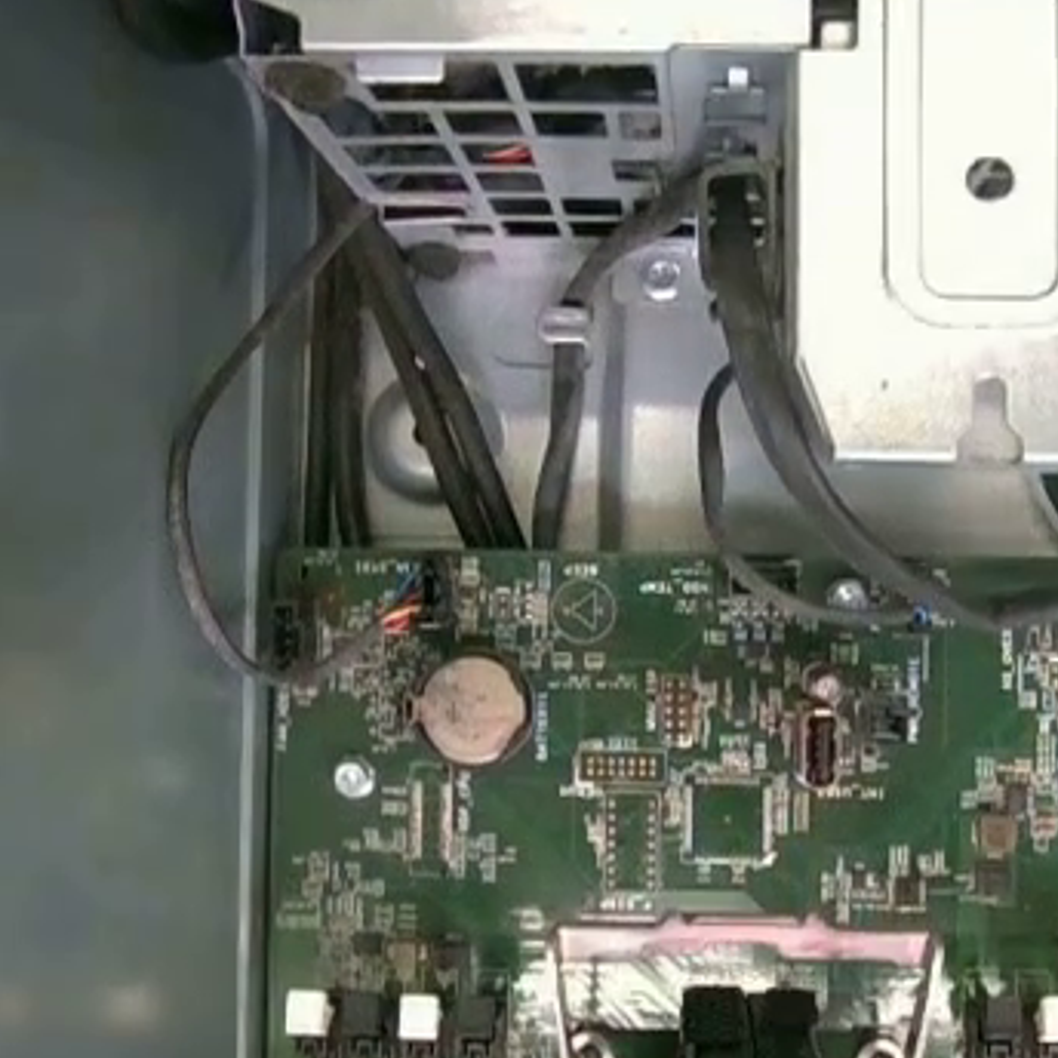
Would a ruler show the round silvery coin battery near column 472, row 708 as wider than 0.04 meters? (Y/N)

N

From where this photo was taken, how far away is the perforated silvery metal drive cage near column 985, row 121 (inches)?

6 inches

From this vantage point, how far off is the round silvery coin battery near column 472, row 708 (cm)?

23 centimeters

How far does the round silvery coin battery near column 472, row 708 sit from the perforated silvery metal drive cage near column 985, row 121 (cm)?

14 centimeters

